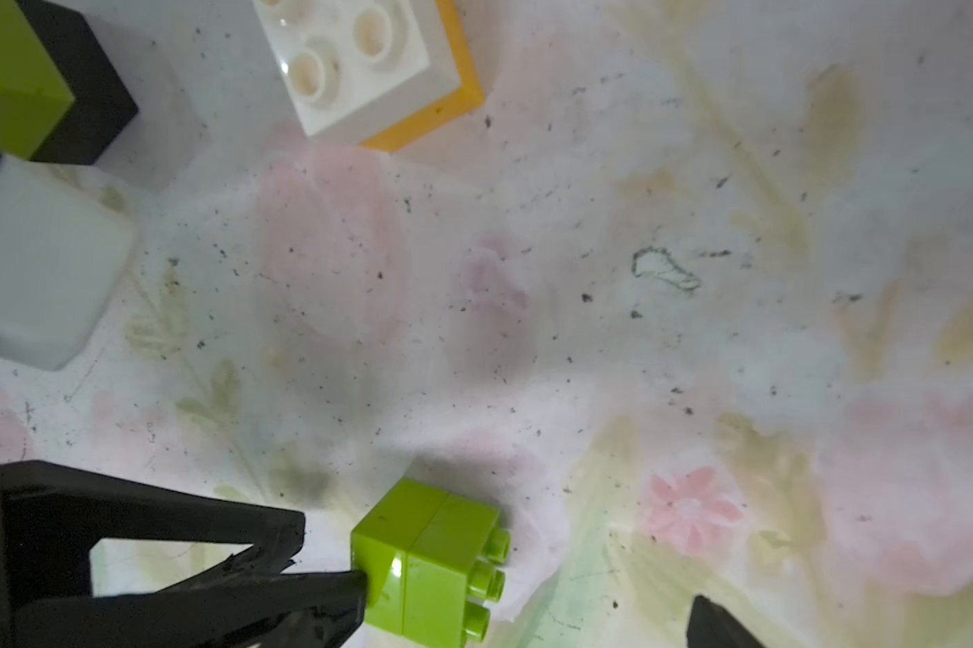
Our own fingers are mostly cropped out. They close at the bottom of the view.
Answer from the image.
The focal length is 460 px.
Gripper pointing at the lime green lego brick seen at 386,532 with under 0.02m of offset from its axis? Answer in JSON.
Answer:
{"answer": false}
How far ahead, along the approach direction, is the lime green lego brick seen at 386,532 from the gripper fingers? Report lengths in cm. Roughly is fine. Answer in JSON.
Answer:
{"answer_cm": 5}
